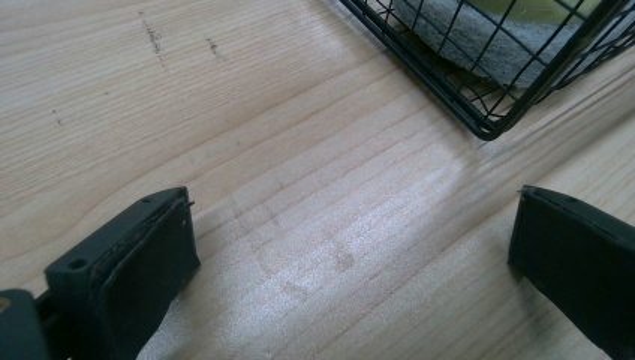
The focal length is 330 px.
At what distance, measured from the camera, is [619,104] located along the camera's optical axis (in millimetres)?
124

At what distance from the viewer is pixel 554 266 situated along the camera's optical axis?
0.07m

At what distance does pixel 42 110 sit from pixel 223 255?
0.09 m

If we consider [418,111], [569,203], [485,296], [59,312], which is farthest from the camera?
[418,111]

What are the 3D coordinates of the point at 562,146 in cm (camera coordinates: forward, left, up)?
(11.6, -8.9, 1.2)

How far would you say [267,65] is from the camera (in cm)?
13.2

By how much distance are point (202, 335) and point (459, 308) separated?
7.2 cm

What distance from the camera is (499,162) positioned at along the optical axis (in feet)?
0.37

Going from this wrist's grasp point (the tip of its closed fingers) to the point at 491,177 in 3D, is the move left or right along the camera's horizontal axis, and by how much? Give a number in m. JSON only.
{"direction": "right", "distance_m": 0.050}

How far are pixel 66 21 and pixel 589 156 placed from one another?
0.715 feet

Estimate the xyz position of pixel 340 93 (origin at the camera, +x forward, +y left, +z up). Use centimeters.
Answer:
(12.6, -1.0, 3.3)

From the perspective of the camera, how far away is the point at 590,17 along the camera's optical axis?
6.8 cm

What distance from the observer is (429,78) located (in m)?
0.12

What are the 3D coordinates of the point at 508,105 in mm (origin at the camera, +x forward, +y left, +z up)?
(123, -73, 28)

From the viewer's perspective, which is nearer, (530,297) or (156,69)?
(530,297)

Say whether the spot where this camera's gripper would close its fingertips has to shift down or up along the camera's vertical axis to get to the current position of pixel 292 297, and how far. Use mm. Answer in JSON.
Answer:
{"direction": "down", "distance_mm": 27}

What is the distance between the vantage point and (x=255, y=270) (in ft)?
0.32

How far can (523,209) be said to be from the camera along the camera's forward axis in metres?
0.08

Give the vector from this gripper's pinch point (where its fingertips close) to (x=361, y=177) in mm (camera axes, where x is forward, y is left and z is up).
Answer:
(-2, -5, 7)

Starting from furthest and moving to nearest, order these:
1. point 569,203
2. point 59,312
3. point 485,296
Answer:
point 485,296, point 569,203, point 59,312

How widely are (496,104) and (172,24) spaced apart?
13.8 cm

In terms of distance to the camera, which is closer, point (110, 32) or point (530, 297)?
point (530, 297)

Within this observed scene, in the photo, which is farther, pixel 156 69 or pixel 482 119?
pixel 156 69

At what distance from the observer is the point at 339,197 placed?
107 millimetres

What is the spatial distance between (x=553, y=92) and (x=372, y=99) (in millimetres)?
72

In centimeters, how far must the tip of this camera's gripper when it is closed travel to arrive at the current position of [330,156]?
1.6

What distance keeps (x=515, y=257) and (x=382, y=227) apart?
39 mm
